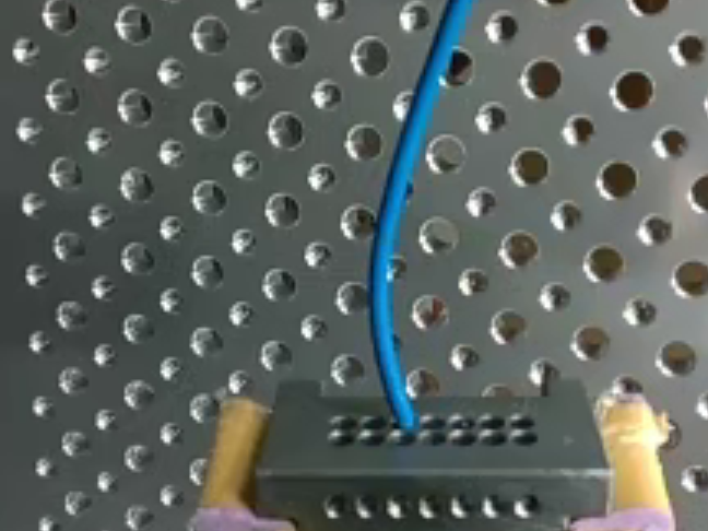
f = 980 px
Question: distance camera the spot at pixel (644, 172)
I need it in inches. Answer in JSON.
Answer: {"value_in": 8.4}

Question: How far away does the dark connector near (431, 453) sit from the point where this was shot (inches)? Answer in JSON.
Answer: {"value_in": 4.0}

Question: What is the distance between the camera and the spot at pixel (129, 467) (inches)? Answer in JSON.
Answer: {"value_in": 11.1}

Question: If I'm looking through this camera, how far away is the spot at pixel (250, 388) (inches)? Answer in JSON.
Answer: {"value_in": 10.4}

Question: Give the depth of the spot at pixel (27, 322) relative to the camera. I need it in inches. Answer in JSON.
Answer: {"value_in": 10.9}

